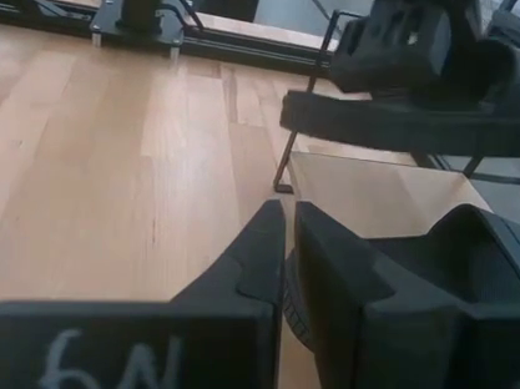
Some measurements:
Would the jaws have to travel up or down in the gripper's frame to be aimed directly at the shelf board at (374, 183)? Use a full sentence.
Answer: To aim directly at the shelf board at (374, 183), the end effector must shift, in its own frame, down.
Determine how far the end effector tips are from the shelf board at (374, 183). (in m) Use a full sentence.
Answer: The Euclidean distance from the gripper fingertips to the shelf board at (374, 183) is 0.287 m.
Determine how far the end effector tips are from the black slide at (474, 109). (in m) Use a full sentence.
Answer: The Euclidean distance from the gripper fingertips to the black slide at (474, 109) is 0.205 m.
